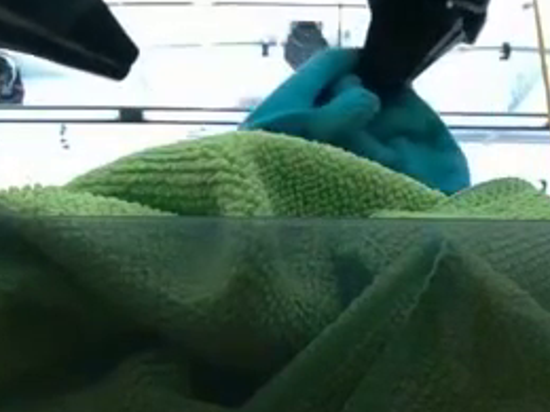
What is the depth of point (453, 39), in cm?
38.8
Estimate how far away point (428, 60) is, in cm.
39.2
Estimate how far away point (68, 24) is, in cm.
33.6
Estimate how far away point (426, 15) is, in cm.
36.8
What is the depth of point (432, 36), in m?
0.37
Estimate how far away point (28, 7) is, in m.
0.33
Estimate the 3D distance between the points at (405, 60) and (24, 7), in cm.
20.1
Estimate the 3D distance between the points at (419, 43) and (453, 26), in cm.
1.9
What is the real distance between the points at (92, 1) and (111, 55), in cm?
2.7
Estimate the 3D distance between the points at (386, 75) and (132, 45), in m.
0.14
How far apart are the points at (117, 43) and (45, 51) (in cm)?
5.4
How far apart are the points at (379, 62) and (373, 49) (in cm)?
0.8
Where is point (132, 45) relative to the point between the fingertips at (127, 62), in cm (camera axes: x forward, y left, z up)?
-2.0, -0.5, 0.2
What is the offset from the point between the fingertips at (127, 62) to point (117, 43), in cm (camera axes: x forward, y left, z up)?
-2.4, 0.2, 0.1
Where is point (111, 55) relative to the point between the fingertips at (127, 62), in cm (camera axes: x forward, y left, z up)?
-2.3, 0.5, -0.5
